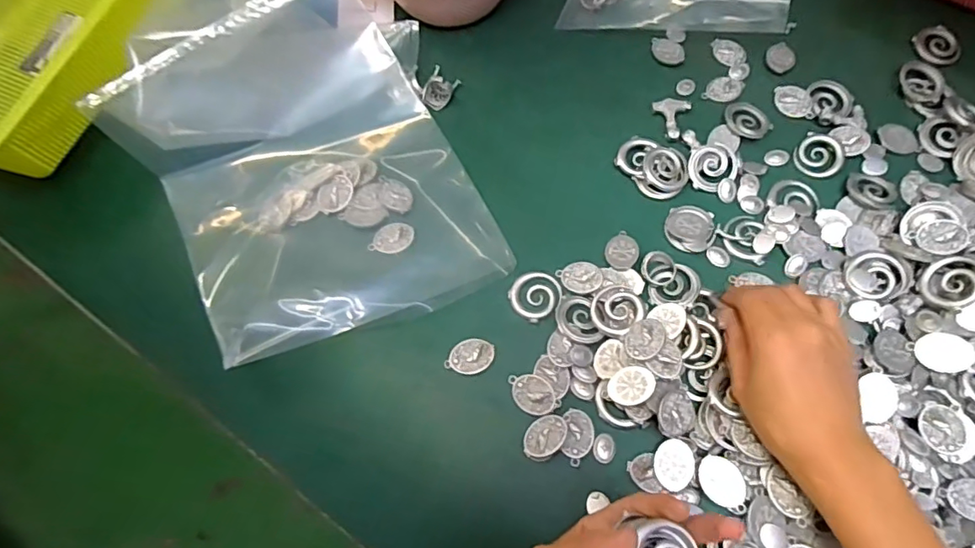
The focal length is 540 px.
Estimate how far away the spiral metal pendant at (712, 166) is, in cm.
43.9
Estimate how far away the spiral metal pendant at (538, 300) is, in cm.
40.8
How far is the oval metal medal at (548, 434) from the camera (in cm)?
36.6
